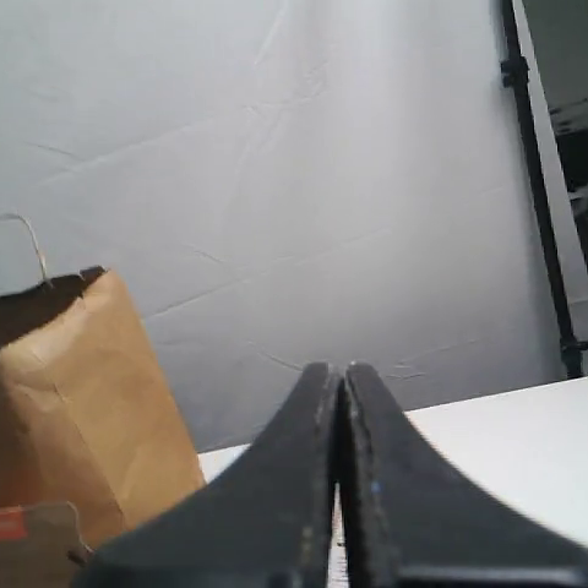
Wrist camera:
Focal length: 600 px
Relative to where the hand is now, is the bag near (38, 392) left or right? -> left
How far must the end effector move forward until its tips are level with the bag near (38, 392) in centimetres? A rough figure will do. -> 24
